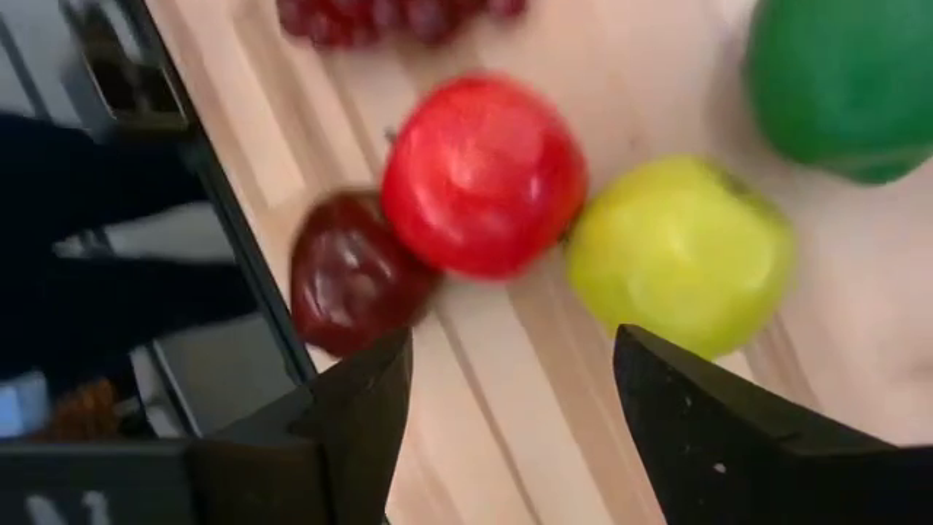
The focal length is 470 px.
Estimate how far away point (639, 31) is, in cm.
20.3
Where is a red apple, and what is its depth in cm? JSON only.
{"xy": [481, 175], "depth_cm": 16.6}
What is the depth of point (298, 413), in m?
0.063
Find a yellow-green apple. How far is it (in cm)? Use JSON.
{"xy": [678, 254], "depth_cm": 15.7}
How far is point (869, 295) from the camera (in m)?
0.193
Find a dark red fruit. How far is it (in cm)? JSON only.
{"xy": [347, 277], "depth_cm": 20.6}
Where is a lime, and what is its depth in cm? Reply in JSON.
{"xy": [846, 79], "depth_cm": 13.8}
